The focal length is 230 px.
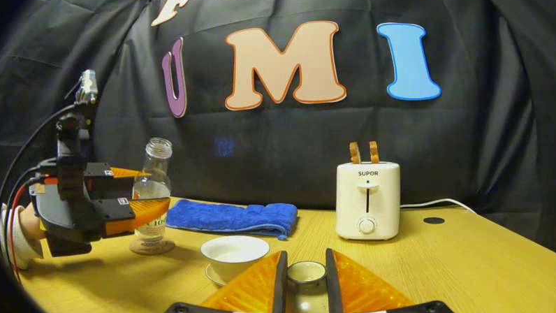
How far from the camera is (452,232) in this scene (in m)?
0.342

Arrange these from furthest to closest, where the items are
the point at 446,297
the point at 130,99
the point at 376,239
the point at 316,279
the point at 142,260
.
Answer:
1. the point at 130,99
2. the point at 376,239
3. the point at 142,260
4. the point at 446,297
5. the point at 316,279

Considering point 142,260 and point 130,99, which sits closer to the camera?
point 142,260

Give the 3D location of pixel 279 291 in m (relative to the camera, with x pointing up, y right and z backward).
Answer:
(-0.074, -0.002, -0.091)

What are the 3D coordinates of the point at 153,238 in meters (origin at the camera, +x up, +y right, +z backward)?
(-0.170, -0.239, -0.346)

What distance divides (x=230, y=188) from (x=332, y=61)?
0.592m

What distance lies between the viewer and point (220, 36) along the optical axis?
767mm

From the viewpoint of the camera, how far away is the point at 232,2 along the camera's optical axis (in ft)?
2.548

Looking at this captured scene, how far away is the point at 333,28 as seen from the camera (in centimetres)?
61.3

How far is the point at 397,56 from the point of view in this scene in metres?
0.539

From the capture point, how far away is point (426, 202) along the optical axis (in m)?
0.550

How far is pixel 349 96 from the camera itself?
60.9 cm

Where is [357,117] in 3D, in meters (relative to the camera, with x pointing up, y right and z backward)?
(0.131, 0.227, -0.606)

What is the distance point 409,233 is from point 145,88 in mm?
1225

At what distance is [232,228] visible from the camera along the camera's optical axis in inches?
18.53

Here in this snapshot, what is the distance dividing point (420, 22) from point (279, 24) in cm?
49.7

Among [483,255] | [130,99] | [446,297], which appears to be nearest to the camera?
[446,297]

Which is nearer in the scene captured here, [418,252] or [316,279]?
[316,279]

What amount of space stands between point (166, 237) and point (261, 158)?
407mm

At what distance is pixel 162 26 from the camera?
93.7 centimetres

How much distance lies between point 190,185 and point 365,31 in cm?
89.8

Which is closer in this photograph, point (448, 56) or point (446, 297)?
point (446, 297)

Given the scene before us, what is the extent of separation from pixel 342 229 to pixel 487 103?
0.602 m
